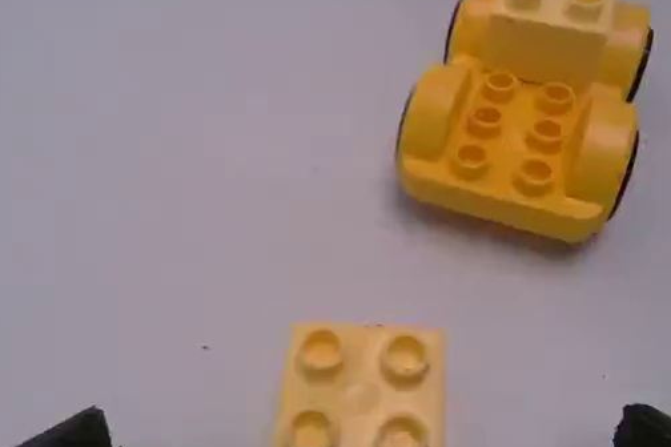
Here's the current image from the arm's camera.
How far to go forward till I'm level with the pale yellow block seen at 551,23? 81 mm
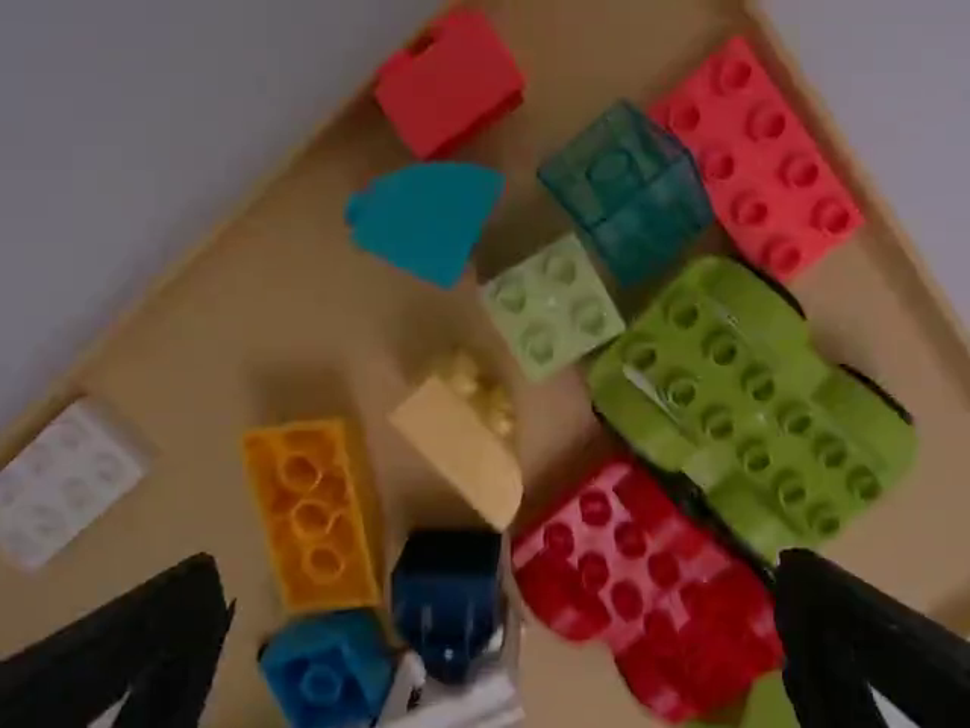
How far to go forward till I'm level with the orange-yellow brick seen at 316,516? 79 mm
